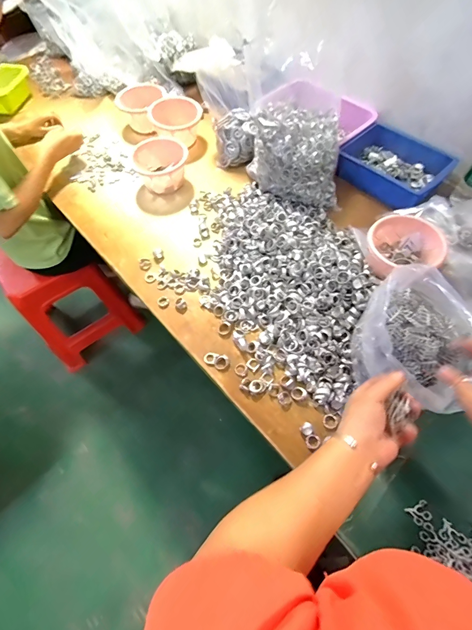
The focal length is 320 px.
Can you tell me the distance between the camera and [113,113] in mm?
1043

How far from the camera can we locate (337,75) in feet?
3.248

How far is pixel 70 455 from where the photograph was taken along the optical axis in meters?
1.227

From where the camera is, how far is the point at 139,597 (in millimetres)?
1030

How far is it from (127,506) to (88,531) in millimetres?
140

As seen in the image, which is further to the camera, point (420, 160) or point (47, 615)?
point (47, 615)

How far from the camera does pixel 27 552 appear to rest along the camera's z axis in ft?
3.488

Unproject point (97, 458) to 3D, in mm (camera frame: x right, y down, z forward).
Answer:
(-520, 539, 1209)

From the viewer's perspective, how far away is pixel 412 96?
2.727 ft

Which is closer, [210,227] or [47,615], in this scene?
[210,227]

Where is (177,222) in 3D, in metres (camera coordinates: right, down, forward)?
(-0.149, -0.235, 0.811)

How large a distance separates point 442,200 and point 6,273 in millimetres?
1224

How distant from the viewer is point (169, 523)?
3.650 ft

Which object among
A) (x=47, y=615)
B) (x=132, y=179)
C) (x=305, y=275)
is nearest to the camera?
(x=305, y=275)

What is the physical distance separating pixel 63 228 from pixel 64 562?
1087mm

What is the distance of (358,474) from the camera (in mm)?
333

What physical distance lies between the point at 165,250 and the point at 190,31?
0.909 metres

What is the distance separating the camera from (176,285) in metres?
0.717

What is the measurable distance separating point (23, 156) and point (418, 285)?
109.3 cm

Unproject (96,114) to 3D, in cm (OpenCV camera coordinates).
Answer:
(-45.4, -64.9, 104.2)

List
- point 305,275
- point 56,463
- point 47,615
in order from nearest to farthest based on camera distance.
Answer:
point 305,275
point 47,615
point 56,463

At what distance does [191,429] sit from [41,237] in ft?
2.779

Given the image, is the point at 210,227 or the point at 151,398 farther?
the point at 151,398
